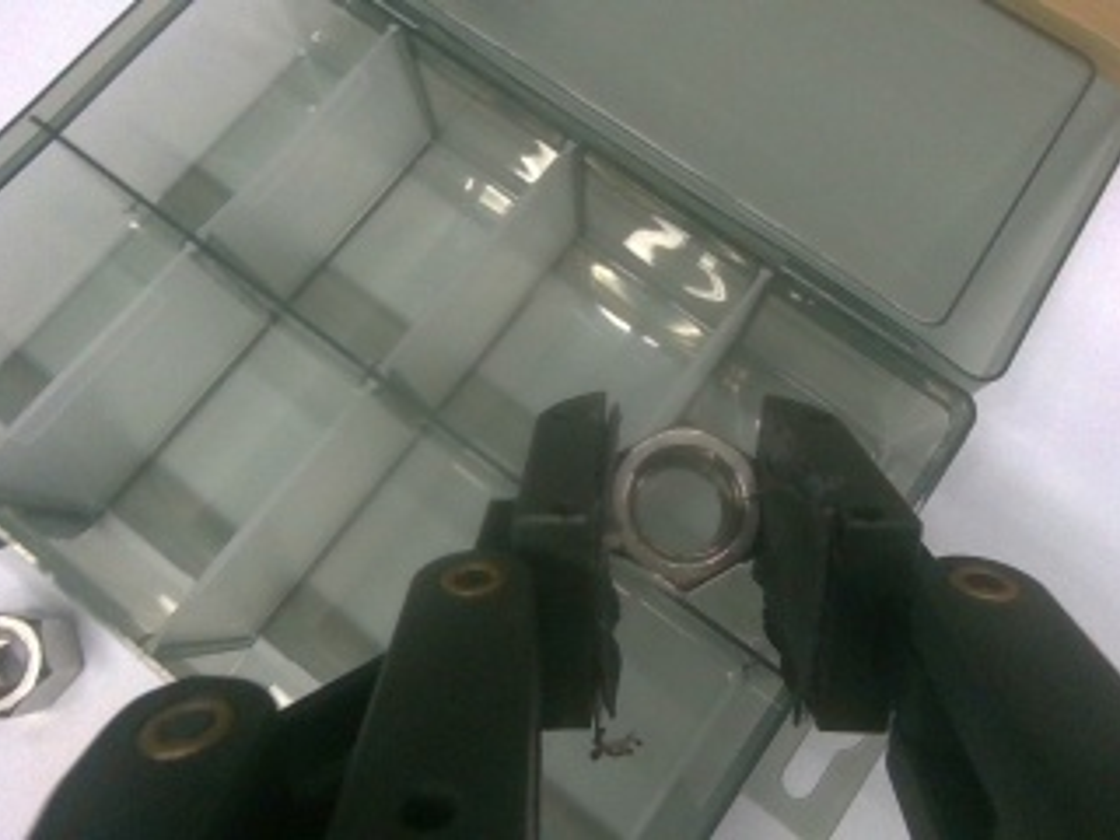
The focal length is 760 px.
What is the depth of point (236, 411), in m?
0.185
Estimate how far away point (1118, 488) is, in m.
0.183
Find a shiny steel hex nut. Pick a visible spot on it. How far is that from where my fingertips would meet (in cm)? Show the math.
Where the fingertips would meet: at (667, 463), depth ≈ 11.2 cm
Shiny steel hex nut: at (12, 666), depth ≈ 16.1 cm
Ahead = object depth − fingertip depth = 16.1 − 11.2 = 4.9 cm
Right of the fingertips ≈ -13.6 cm
Down from the fingertips ≈ 4.6 cm
Distance = √(ahead² + right² + down²) = √(4.9² + (-13.6)² + 4.6²) = 15.2 cm
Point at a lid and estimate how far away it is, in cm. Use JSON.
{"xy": [901, 131], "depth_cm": 20.0}
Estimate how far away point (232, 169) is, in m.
0.200
